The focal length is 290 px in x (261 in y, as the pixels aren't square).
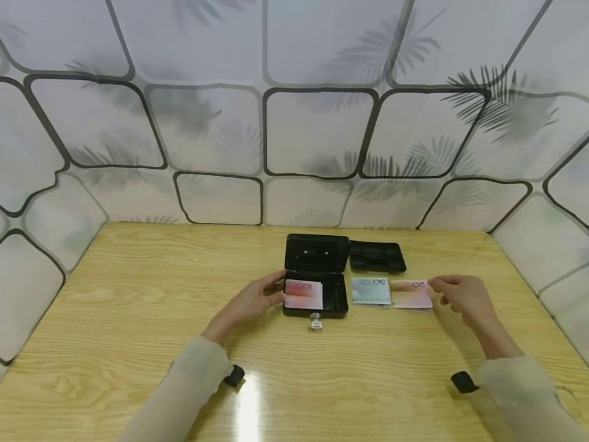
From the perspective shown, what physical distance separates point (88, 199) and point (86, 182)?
0.046 meters

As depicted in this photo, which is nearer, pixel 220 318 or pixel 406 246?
pixel 220 318

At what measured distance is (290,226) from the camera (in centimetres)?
76.2

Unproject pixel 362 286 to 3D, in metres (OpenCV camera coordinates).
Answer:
(0.141, 0.151, 0.627)

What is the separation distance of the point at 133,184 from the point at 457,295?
0.668 meters

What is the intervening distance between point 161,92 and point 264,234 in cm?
41.1

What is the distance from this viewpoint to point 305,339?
541 mm

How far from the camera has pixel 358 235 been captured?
72.4 cm

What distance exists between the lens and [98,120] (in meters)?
0.494

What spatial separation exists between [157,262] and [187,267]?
0.072 meters

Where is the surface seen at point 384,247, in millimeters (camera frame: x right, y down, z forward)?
(207, 69, 701)

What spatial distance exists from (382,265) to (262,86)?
46.9cm

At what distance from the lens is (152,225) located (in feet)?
2.364

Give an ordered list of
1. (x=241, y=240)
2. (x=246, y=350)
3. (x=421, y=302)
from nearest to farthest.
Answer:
(x=246, y=350)
(x=421, y=302)
(x=241, y=240)

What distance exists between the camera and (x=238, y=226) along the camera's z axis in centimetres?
74.5

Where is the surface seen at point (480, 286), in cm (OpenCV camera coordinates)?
(31.1, 12.3, 51.7)

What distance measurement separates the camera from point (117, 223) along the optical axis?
2.322 feet

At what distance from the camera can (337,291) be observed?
0.609 metres

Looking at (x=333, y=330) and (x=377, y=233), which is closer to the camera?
(x=333, y=330)

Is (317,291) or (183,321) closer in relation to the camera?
(183,321)

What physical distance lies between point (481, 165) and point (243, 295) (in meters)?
0.558

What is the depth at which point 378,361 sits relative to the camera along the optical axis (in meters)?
0.524

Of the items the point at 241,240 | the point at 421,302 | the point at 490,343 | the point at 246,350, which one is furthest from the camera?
the point at 241,240
